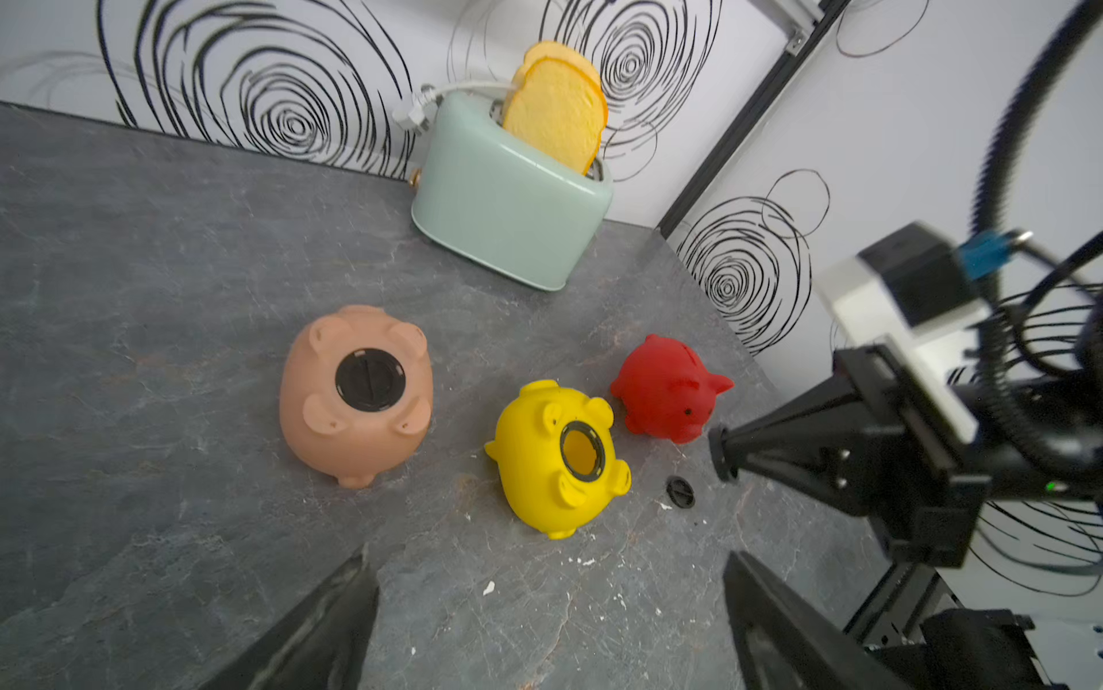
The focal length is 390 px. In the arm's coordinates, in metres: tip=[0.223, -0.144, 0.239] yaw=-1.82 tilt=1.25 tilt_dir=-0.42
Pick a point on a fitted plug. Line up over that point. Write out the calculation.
Fitted plug: pixel (369, 380)
Going straight down, the gripper lands at: (380, 667)
Error right in the image: about -0.060 m
Error up in the image: about 0.136 m
Image right, in the arm's axes = (cos(yaw), sin(yaw)) = (cos(-1.82), sin(-1.82)) = (-0.247, -0.969)
Image up, in the arm's axes = (-sin(yaw), cos(yaw)) = (0.969, -0.247)
Move = error right * image right + error up * image up = -0.060 * (-0.247, -0.969) + 0.136 * (0.969, -0.247) = (0.147, 0.025) m
Target = tip + move = (0.223, -0.144) + (0.147, 0.025) = (0.370, -0.119) m
Distance to move = sqrt(0.147^2 + 0.025^2) = 0.149 m
Already lined up (within 0.02 m)? 0.149 >= 0.02, so no
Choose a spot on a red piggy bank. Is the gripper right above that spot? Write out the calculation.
Red piggy bank: pixel (665, 391)
Going straight down, the gripper lands at: (380, 667)
Error right in the image: about 0.226 m
Error up in the image: about 0.227 m
Image right, in the arm's axes = (cos(yaw), sin(yaw)) = (cos(-1.82), sin(-1.82)) = (-0.247, -0.969)
Image up, in the arm's axes = (-sin(yaw), cos(yaw)) = (0.969, -0.247)
Move = error right * image right + error up * image up = 0.226 * (-0.247, -0.969) + 0.227 * (0.969, -0.247) = (0.164, -0.275) m
Target = tip + move = (0.223, -0.144) + (0.164, -0.275) = (0.387, -0.419) m
Distance to move = sqrt(0.164^2 + (-0.275)^2) = 0.320 m
Lined up (within 0.02 m)? 0.320 >= 0.02, so no
